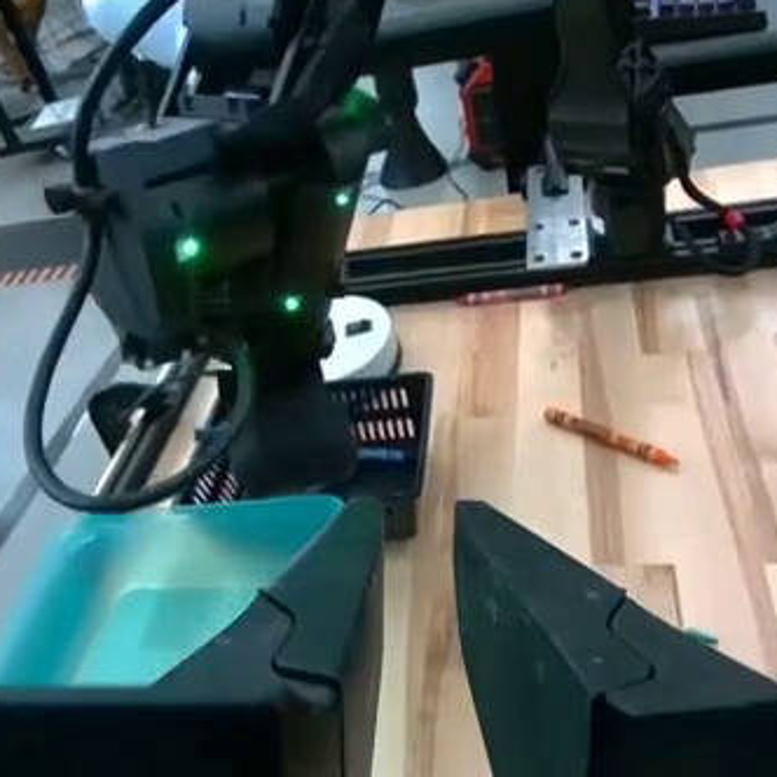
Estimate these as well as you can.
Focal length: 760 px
Q: How far to go forward till I'm level with the black basket at (387, 403)? Roughly is fine. Reply in plain English.
A: 39 cm ahead.
